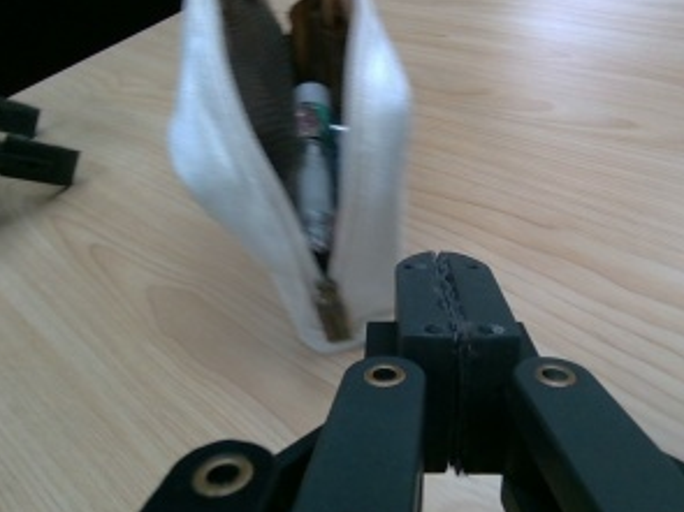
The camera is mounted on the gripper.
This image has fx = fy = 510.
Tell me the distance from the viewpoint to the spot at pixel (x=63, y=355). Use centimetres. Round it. 24 cm
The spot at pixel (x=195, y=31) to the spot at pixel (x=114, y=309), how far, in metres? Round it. 0.15 m
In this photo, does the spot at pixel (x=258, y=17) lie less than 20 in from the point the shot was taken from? yes
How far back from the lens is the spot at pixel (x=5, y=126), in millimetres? 390 mm
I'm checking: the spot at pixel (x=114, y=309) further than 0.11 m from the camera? yes
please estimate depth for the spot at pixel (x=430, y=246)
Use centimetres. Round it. 23 cm
